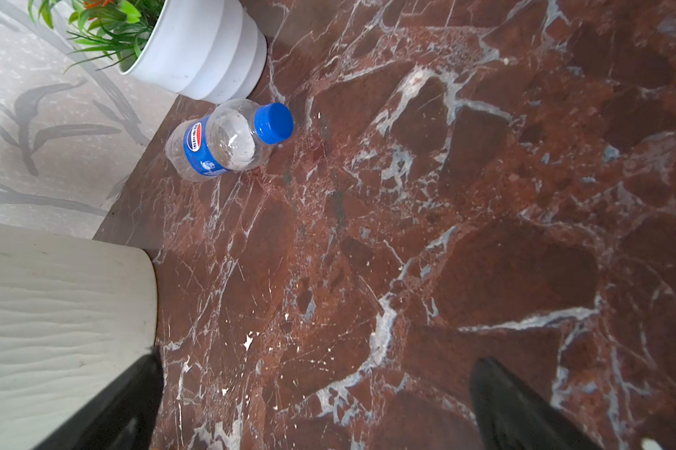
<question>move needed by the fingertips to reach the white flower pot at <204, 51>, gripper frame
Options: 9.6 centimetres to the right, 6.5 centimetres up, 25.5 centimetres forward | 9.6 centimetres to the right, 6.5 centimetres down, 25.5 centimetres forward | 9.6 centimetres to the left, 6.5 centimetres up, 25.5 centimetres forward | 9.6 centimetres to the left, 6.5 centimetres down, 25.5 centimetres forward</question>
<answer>9.6 centimetres to the left, 6.5 centimetres up, 25.5 centimetres forward</answer>
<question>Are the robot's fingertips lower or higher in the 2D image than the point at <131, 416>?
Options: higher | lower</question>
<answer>higher</answer>
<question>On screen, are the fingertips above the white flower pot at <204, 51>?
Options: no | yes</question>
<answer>no</answer>
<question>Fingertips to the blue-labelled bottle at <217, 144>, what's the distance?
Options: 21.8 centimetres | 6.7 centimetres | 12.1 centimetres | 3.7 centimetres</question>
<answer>21.8 centimetres</answer>
